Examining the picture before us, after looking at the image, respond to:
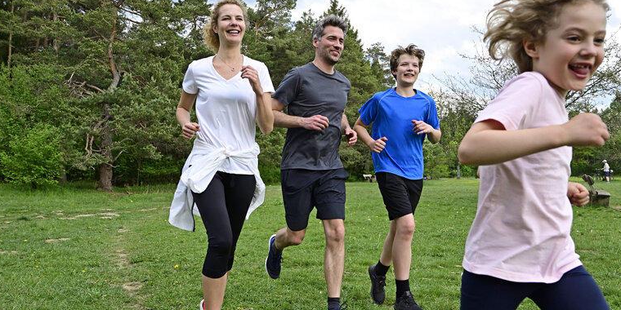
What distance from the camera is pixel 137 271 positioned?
6.74 metres

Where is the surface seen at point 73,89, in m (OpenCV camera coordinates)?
(-11.34, -3.15, 25.34)

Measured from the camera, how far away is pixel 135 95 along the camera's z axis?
77.7ft

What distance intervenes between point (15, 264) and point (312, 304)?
4.67 meters

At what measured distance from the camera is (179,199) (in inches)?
156

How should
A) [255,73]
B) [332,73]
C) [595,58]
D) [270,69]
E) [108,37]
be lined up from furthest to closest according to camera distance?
[270,69], [108,37], [332,73], [255,73], [595,58]

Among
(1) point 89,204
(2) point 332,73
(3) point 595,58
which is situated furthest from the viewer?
(1) point 89,204

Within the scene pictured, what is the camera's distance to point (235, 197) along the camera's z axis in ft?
13.1

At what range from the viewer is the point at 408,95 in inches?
199

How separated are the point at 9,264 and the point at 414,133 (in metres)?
5.94

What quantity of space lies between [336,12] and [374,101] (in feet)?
135

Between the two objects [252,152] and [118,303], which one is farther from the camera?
[118,303]

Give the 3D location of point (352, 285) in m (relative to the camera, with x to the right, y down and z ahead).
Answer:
(0.44, 1.37, 5.57)

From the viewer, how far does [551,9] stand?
6.52 ft

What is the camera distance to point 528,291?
203cm

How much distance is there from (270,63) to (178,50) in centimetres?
1039

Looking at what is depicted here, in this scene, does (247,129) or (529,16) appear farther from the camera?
(247,129)

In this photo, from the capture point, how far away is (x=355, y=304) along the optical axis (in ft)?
16.1

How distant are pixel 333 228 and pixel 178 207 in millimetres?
1267

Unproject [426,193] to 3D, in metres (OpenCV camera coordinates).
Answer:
(5.20, 1.74, 23.80)

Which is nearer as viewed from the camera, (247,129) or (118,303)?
(247,129)

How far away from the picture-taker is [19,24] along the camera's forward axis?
3280 centimetres

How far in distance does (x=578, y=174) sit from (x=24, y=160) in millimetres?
67923
